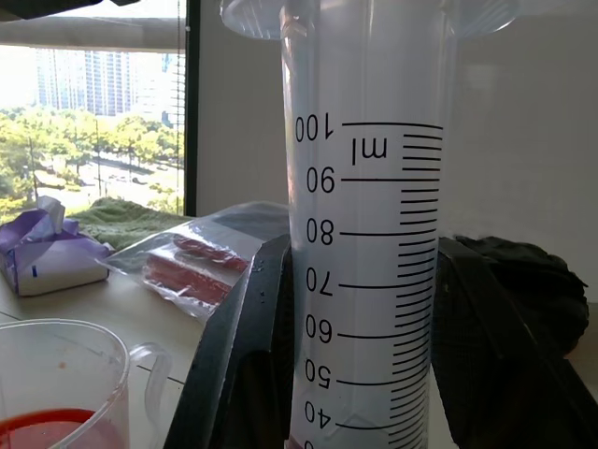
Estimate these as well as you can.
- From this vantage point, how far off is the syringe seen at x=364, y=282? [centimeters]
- approx. 7.1 centimeters
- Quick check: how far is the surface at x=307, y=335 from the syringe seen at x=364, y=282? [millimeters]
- approx. 18 millimeters
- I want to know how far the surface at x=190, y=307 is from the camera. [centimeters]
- approx. 39.1 centimeters
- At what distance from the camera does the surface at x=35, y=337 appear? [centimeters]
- approx. 19.1 centimeters
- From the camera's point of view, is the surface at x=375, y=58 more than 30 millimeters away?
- yes
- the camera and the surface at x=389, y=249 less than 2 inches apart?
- no
